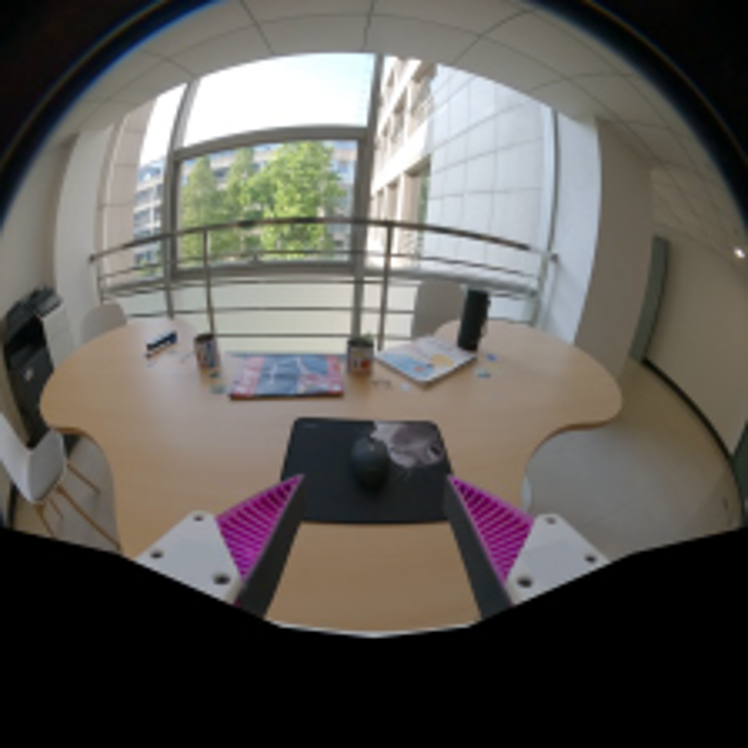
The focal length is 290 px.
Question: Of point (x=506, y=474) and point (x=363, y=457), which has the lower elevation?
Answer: Point (x=506, y=474)

